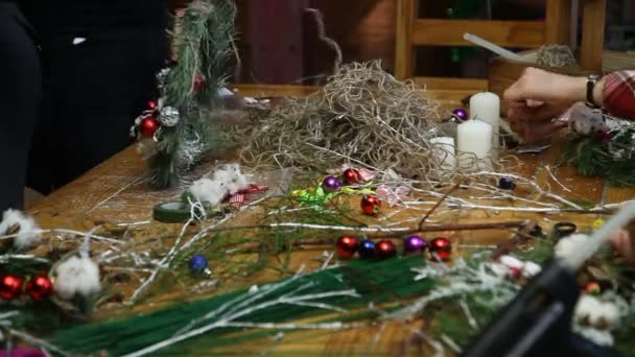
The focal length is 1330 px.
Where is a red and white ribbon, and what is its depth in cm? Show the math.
Location: (244, 193)
Opposite edges: (228, 201), (265, 186)
Size in pixels = sqrt((265 - 228)^2 + (201 - 186)^2) = 40 px
Real size ≈ 7.0 cm
Distance = focal length * real size / size in pixels = 1330 * 7.0 / 40 = 232.8 cm
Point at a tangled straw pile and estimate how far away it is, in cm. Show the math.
Location: (350, 126)
Opposite edges: (241, 137), (438, 118)
Size in pixels = sqrt((438 - 241)^2 + (137 - 118)^2) = 198 px
Real size ≈ 36.8 cm
Distance = focal length * real size / size in pixels = 1330 * 36.8 / 198 = 247.2 cm
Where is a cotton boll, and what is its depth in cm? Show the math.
Location: (76, 278)
Opposite edges: (53, 284), (98, 271)
Size in pixels = sqrt((98 - 53)^2 + (284 - 271)^2) = 47 px
Real size ≈ 6.5 cm
Distance = focal length * real size / size in pixels = 1330 * 6.5 / 47 = 183.9 cm
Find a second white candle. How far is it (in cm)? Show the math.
Location: (474, 144)
Opposite edges: (473, 168), (475, 120)
Size in pixels = sqrt((475 - 473)^2 + (168 - 120)^2) = 48 px
Real size ≈ 8.6 cm
Distance = focal length * real size / size in pixels = 1330 * 8.6 / 48 = 238.3 cm
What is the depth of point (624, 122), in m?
2.462
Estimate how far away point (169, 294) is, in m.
1.909
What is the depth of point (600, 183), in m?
2.354
